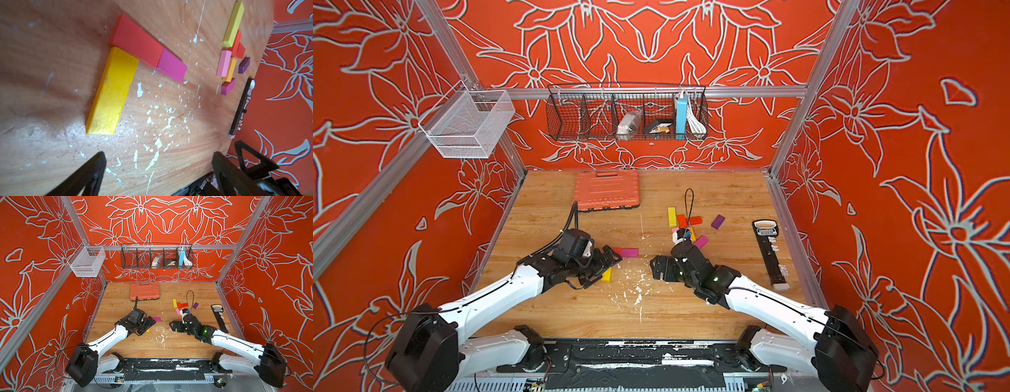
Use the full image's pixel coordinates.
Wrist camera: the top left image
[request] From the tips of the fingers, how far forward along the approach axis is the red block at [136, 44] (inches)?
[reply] 2.8 in
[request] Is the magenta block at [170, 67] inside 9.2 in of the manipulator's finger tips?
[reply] yes
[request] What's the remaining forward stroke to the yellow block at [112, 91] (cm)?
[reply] 4.5 cm
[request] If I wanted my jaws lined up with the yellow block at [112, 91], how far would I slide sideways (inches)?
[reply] left 2.0 in
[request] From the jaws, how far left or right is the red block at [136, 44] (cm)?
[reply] left 2.3 cm
